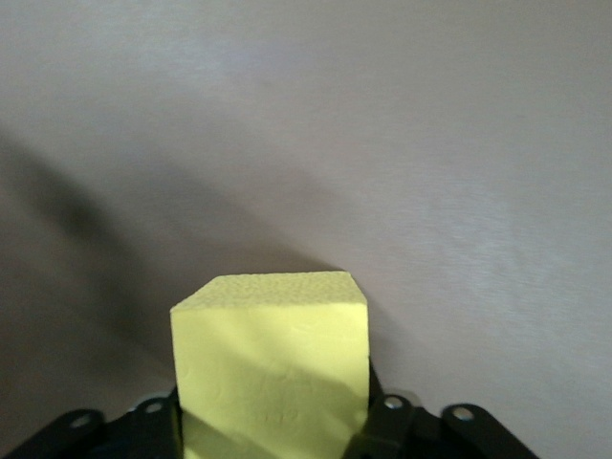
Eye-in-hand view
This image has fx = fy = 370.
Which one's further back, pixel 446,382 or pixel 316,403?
Pixel 446,382.
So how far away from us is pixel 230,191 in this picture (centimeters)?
16.8cm.
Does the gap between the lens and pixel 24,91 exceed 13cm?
Yep.
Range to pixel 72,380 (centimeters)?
17.5cm.
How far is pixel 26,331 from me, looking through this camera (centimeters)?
17.5cm.
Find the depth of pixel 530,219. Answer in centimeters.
16.2cm.
